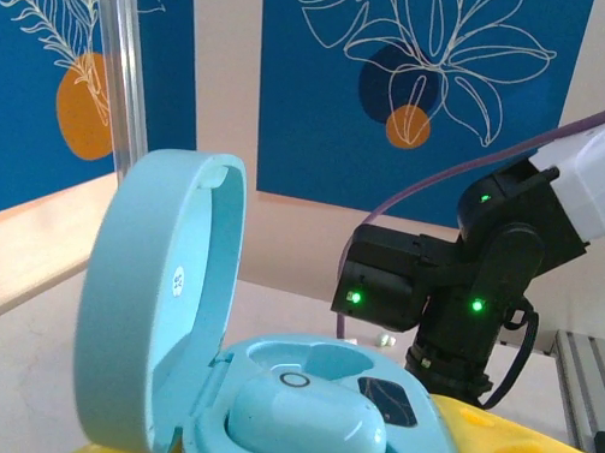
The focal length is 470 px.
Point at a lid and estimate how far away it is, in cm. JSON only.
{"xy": [158, 296], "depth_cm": 6.2}
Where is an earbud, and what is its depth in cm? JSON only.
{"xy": [296, 418], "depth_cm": 6.9}
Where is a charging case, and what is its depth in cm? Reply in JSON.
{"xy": [128, 358], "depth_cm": 6.2}
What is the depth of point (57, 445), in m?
0.443
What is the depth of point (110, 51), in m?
0.731
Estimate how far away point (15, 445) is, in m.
0.438
